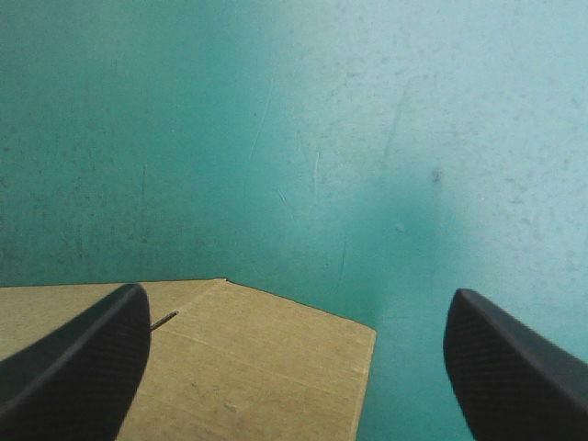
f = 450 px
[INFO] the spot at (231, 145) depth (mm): 296
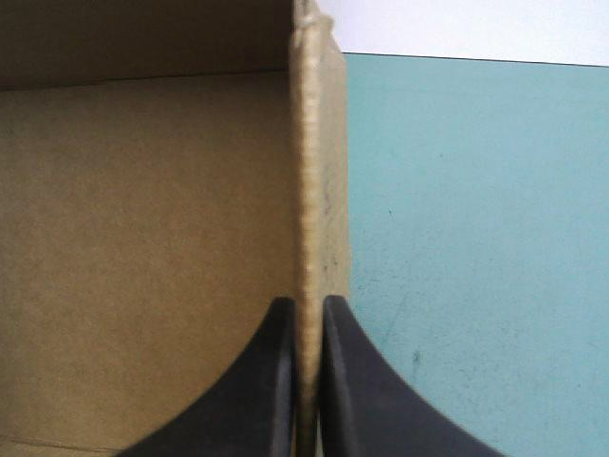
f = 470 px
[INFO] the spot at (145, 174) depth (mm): 203
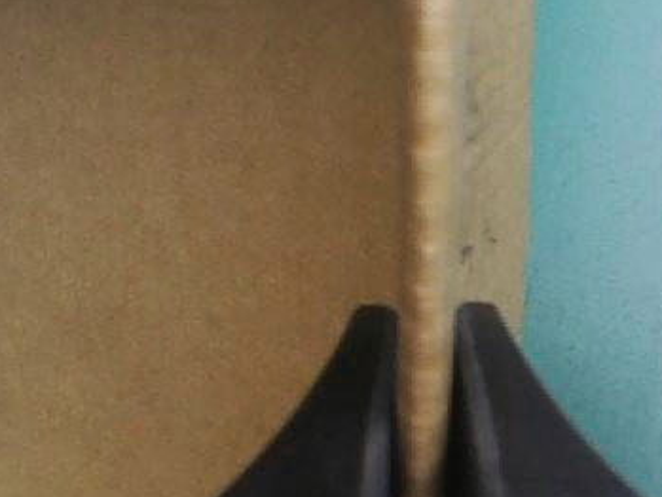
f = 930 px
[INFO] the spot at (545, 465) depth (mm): 84
